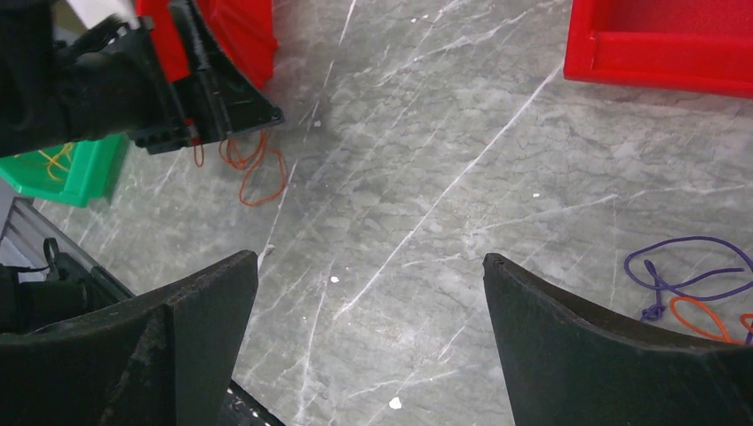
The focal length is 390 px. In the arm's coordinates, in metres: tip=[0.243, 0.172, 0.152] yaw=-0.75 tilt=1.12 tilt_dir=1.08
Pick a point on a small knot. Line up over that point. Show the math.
Small knot: pixel (652, 312)
Where the gripper would land: (472, 269)
Offset right in the picture ≈ 0.103 m
Offset up in the picture ≈ -0.027 m
Picture right, in the arm's axes = (cos(yaw), sin(yaw)) = (cos(-0.75), sin(-0.75)) = (0.732, -0.682)
Picture up, in the arm's axes = (-sin(yaw), cos(yaw)) = (0.682, 0.732)
Move = offset right × picture right + offset up × picture up = 0.103 × (0.732, -0.682) + (-0.027) × (0.682, 0.732) = (0.057, -0.090) m
Goal = tip + move = (0.243, 0.172) + (0.057, -0.090) = (0.300, 0.082) m
Distance to move = √(0.057² + (-0.090)²) = 0.107 m
Lined up already (within 0.02 m)? 0.107 ≥ 0.02, so no
